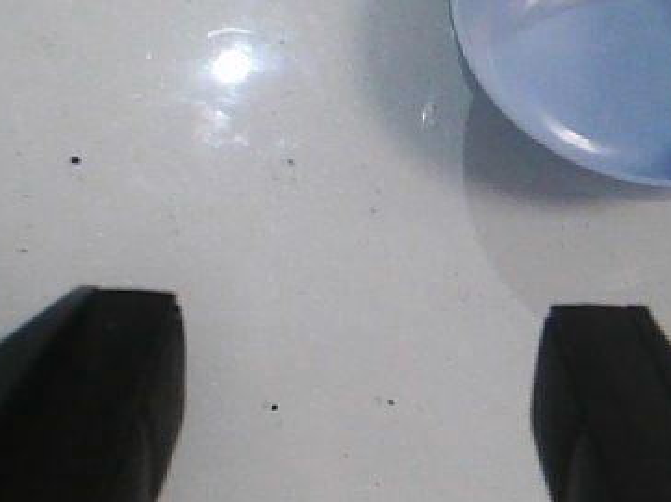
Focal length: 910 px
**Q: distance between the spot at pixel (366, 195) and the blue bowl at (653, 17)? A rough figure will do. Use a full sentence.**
Taking depth into account, the spot at pixel (366, 195) and the blue bowl at (653, 17) are 13 centimetres apart.

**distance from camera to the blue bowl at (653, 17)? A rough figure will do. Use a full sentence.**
The depth at the blue bowl at (653, 17) is 35 centimetres.

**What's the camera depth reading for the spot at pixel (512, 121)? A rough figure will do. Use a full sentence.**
The z-distance from the camera to the spot at pixel (512, 121) is 29 centimetres.

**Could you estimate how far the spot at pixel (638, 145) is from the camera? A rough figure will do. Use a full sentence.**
By my estimate, the spot at pixel (638, 145) is 34 centimetres from the camera.

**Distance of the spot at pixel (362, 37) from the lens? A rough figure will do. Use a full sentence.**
The spot at pixel (362, 37) has a depth from the camera of 35 centimetres.

